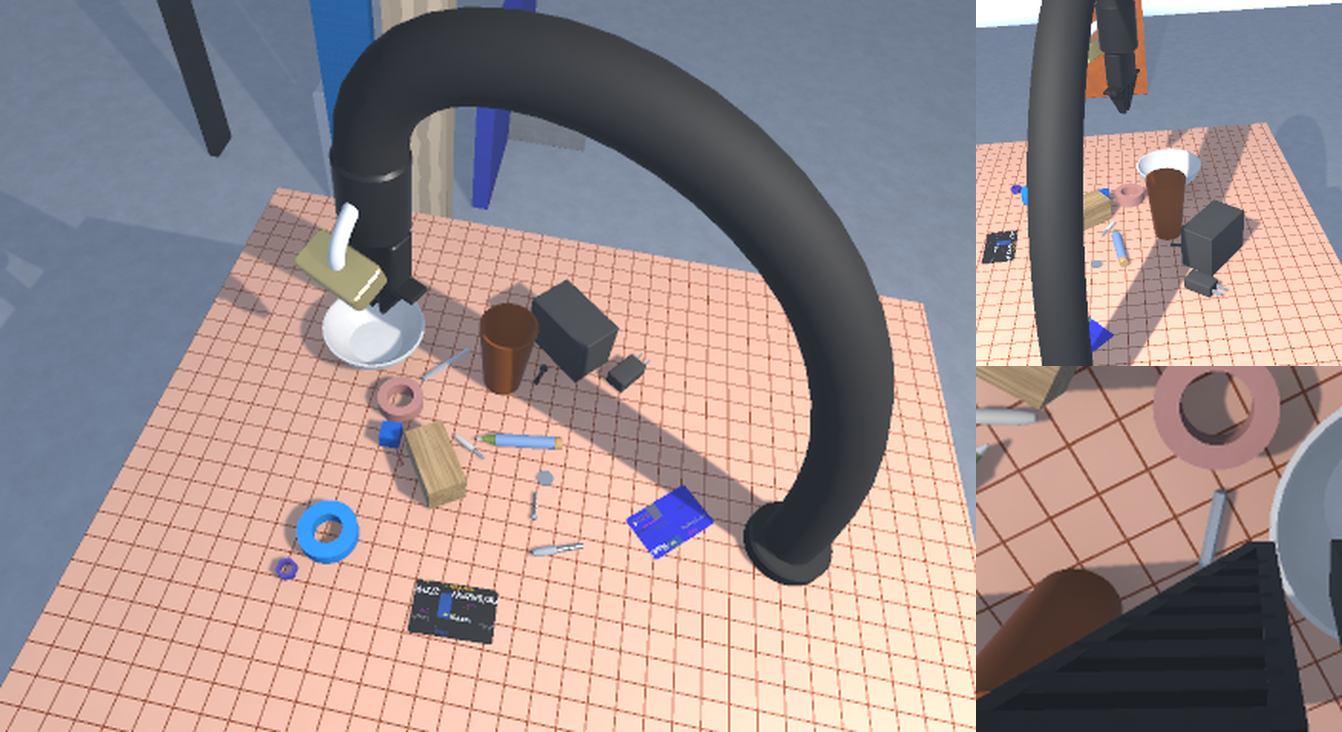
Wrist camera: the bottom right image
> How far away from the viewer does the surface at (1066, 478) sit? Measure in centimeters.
28.8
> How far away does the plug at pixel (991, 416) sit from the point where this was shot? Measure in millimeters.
271
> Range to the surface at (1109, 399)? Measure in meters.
0.270
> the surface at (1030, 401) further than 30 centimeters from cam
No
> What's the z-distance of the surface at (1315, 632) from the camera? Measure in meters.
0.311
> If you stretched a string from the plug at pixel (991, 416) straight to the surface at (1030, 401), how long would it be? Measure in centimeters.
4.7
